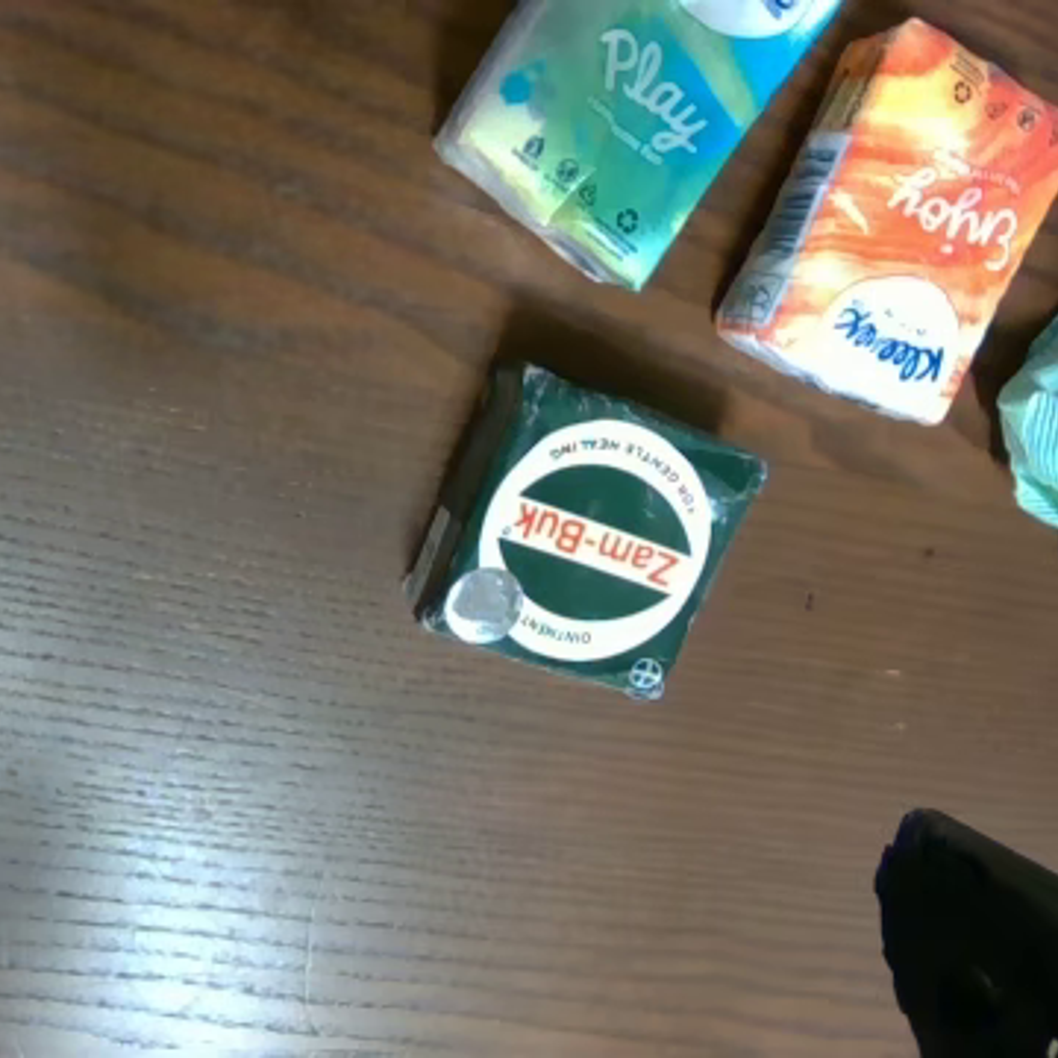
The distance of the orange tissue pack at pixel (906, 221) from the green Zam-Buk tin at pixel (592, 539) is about 96 millimeters.
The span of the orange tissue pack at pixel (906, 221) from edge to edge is 54 millimeters.
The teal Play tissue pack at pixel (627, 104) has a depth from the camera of 182 millimeters.
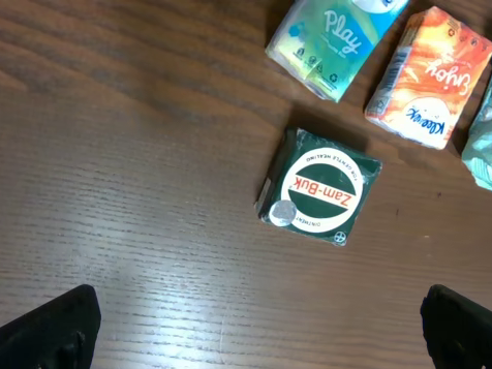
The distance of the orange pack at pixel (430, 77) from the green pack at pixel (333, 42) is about 68 millimeters.
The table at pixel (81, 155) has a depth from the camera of 197 millimeters.
